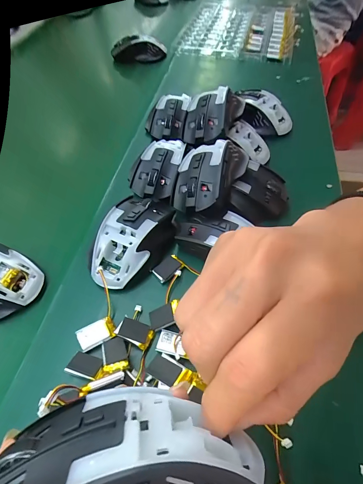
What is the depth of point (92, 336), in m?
0.25
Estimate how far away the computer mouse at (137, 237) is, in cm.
30.0
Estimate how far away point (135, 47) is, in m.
0.59
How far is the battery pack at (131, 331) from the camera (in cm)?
25.4
